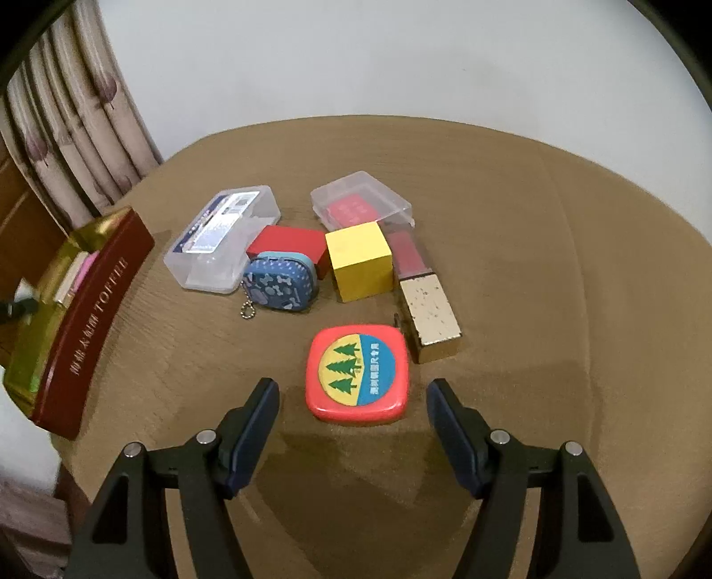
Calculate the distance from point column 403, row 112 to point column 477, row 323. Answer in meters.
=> roughly 0.377 m
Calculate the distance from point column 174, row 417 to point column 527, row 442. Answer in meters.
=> roughly 0.186 m
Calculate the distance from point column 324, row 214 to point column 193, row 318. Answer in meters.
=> roughly 0.116 m
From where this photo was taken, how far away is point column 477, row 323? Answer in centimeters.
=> roughly 13.2 cm
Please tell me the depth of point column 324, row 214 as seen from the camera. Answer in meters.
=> roughly 0.180 m
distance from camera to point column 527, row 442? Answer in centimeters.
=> roughly 9.3 cm
